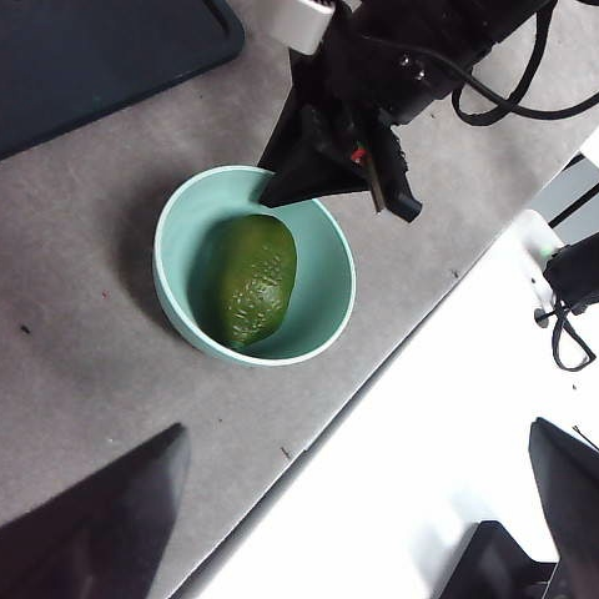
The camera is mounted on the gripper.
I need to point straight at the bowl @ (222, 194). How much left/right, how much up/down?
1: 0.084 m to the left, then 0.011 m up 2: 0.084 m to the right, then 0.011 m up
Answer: 1
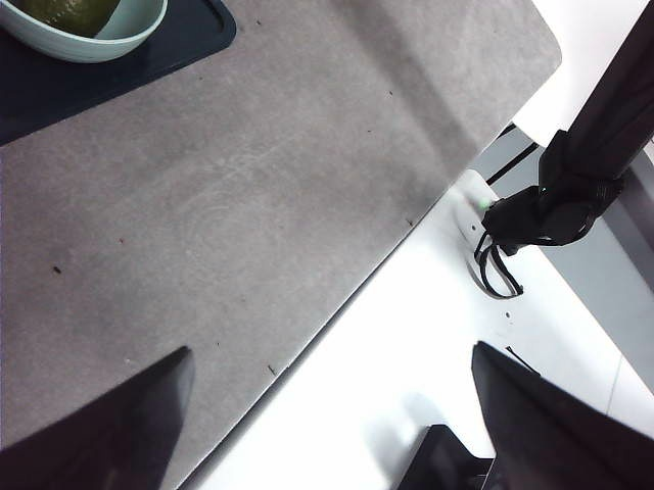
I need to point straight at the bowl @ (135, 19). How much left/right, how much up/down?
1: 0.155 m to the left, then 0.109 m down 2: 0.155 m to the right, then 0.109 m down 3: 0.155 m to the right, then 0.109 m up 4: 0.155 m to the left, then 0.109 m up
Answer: 4
